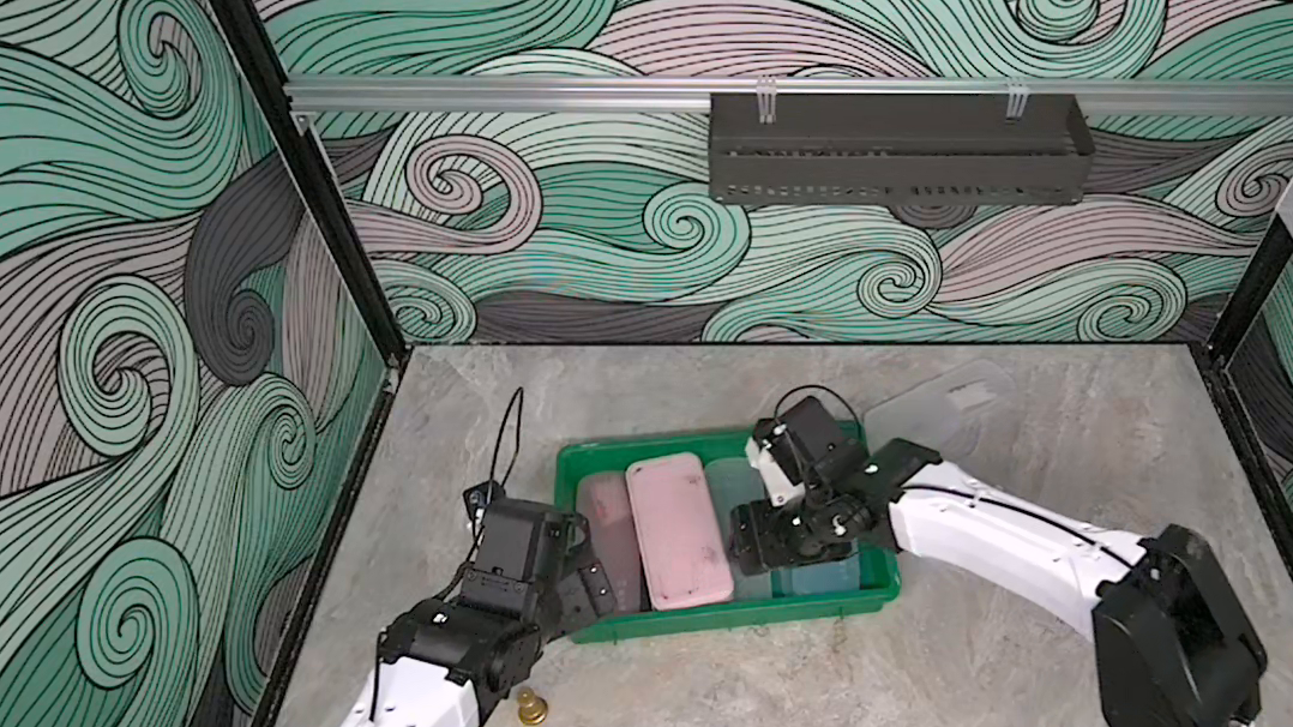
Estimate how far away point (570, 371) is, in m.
1.21
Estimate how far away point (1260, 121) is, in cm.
101.7
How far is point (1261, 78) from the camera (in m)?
0.98
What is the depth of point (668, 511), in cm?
99.7
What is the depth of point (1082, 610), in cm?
53.8
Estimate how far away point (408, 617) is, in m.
0.58
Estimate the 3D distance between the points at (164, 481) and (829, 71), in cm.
78.6
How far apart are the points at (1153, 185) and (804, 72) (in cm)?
46.2
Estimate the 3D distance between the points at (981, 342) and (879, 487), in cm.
66.5
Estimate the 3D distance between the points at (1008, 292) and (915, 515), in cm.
67.5
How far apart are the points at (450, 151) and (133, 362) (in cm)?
42.9
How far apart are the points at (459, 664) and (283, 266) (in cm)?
67.9
